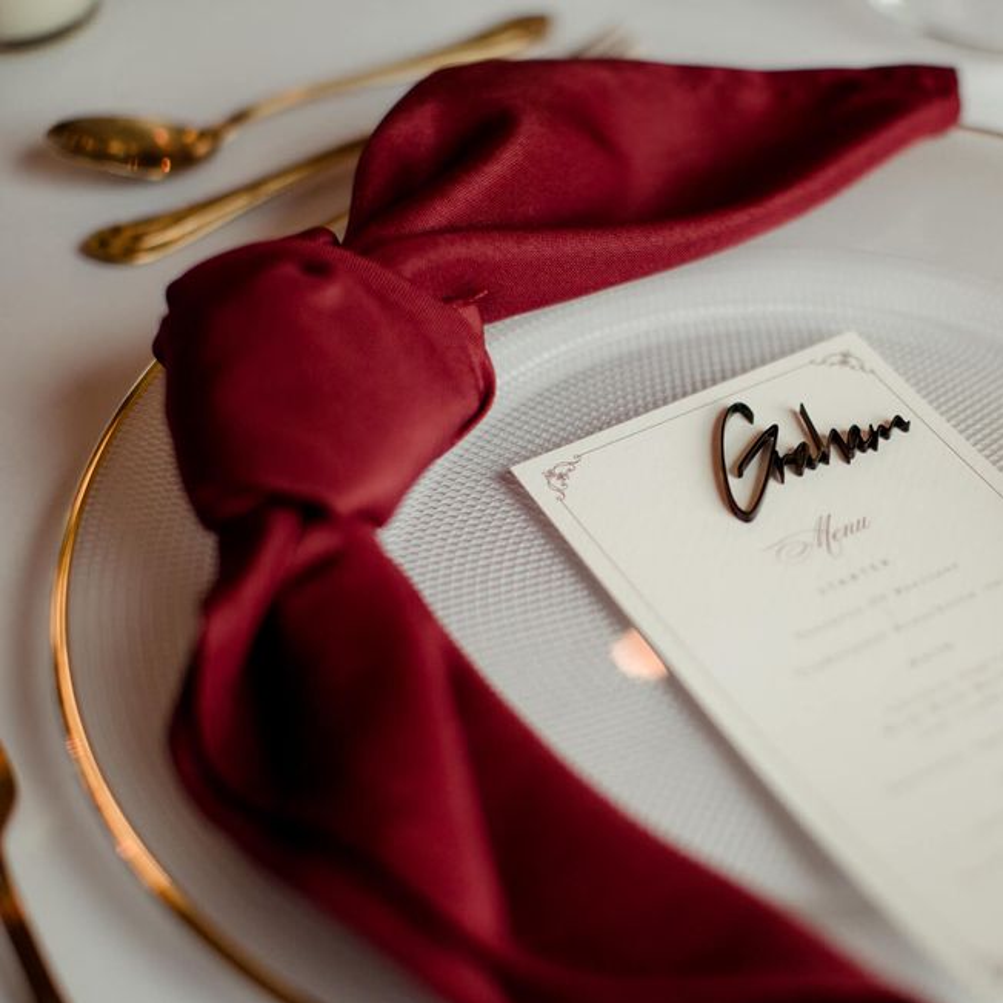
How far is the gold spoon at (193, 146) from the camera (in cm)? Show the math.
Opposite edges: (50, 147), (548, 32)
Real size parallel to the image plane: about 25.3 cm
Size in the image = sqrt((548 - 50)^2 + (147 - 32)^2) = 511 px
Focal length: about 1320 px
Depth = focal length * real size / size in the image = 1320 * 25.3 / 511 = 65.4 cm
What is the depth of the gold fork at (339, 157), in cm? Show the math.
Opposite edges: (89, 257), (631, 49)
Real size parallel to the image plane: about 27.4 cm
Size in the image = sqrt((631 - 89)^2 + (257 - 49)^2) = 581 px
Depth = focal length * real size / size in the image = 1320 * 27.4 / 581 = 62.3 cm
